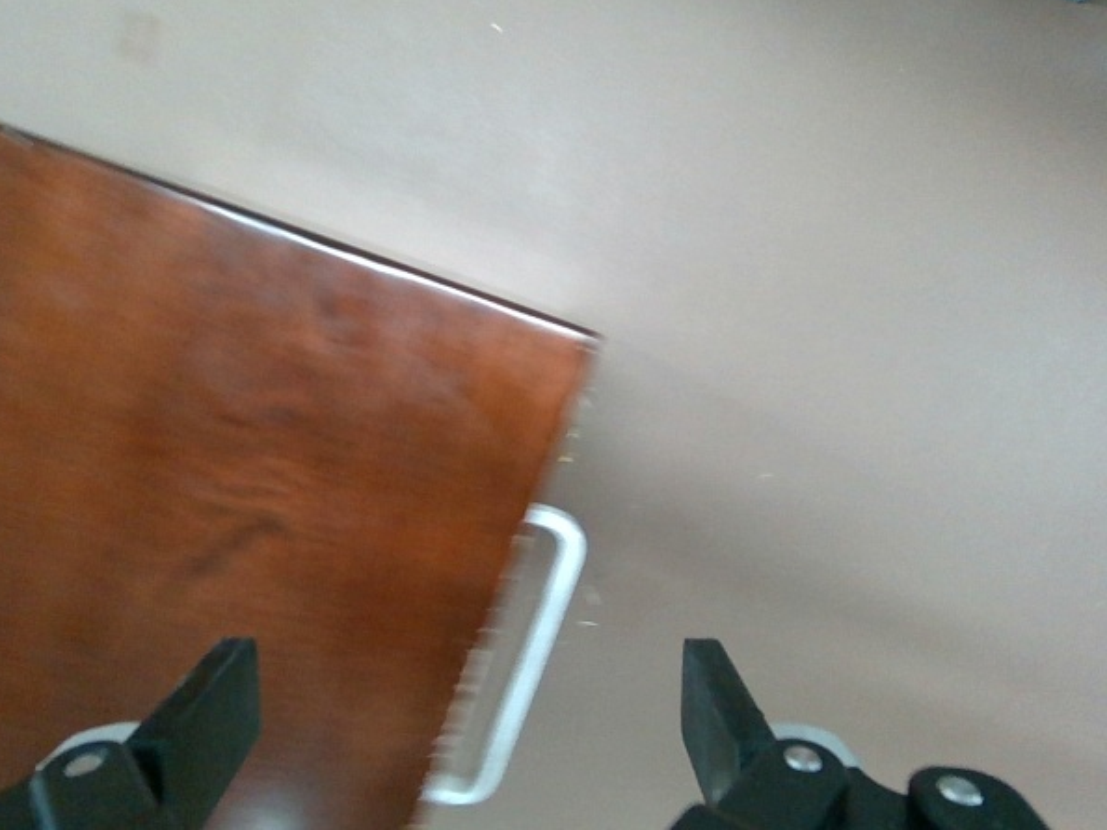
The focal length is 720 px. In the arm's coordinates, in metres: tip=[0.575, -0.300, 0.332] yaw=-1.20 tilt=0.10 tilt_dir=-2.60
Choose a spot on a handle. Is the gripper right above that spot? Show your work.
Handle: pixel (521, 682)
Spot straight below the gripper: (486, 488)
Gap right in the picture ≈ 0.016 m
Gap up in the picture ≈ -0.215 m
Picture right, in the arm's axes = (cos(yaw), sin(yaw)) = (cos(-1.20), sin(-1.20)) = (0.362, -0.932)
Picture up, in the arm's axes = (-sin(yaw), cos(yaw)) = (0.932, 0.362)
Move = gap right · picture right + gap up · picture up = 0.016 · (0.362, -0.932) + (-0.215) · (0.932, 0.362) = (-0.195, -0.093) m
New position = tip + move = (0.575, -0.300) + (-0.195, -0.093) = (0.380, -0.393) m
Distance to move = √((-0.195)² + (-0.093)²) = 0.216 m
Lined up (within 0.02 m)? 0.216 ≥ 0.02, so no
